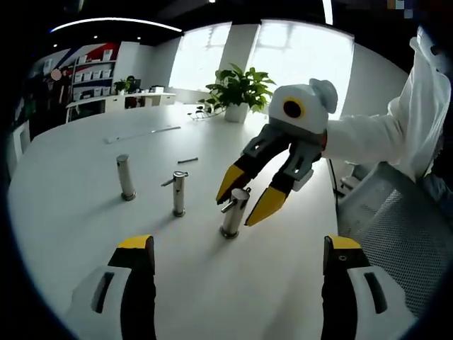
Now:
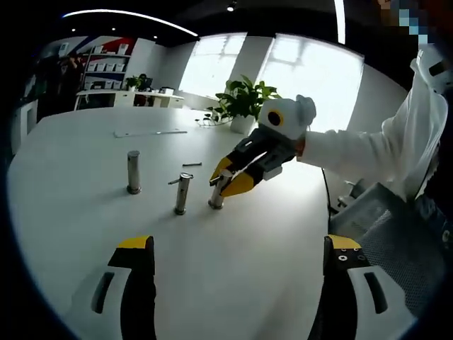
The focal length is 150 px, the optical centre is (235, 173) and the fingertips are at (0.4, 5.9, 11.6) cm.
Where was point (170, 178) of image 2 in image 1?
[165, 177]
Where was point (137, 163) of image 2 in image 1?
[128, 167]
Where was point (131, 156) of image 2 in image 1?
[120, 161]
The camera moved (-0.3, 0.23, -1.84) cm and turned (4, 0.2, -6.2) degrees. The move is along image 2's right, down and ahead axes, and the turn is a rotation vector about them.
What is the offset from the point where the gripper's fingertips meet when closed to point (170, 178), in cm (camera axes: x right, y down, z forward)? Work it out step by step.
Same point in image 1: (165, 177)
Lens distortion: small
Corrected for the turn = (165, 177) rotated by (-4, -0.2, 6.2) degrees = (164, 180)
Disparity in x = 164 − 170 = -6 px, too small to triangulate
Depth by eye ≈ 26.6 cm
Right of the camera ≈ -12.5 cm
Down from the camera ≈ 0.9 cm
From the fingertips = (right, down, depth) − fingertips = (-12.5, 0.9, 26.6) − (0.4, 5.9, 11.6) = (-12.9, -5.0, 15.0) cm
If I closed now, would that point be between the fingertips? no
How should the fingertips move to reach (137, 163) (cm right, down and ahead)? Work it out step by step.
Same point in image 1: (128, 167)
Lens distortion: too large to triangulate
Depth by eye ≈ 18.2 cm
Right of the camera ≈ -14.1 cm
Down from the camera ≈ -1.4 cm
From the fingertips = (right, down, depth) − fingertips = (-14.1, -1.4, 18.2) − (0.4, 5.9, 11.6) = (-14.5, -7.3, 6.6) cm
If I closed now, would that point be between the fingertips? no
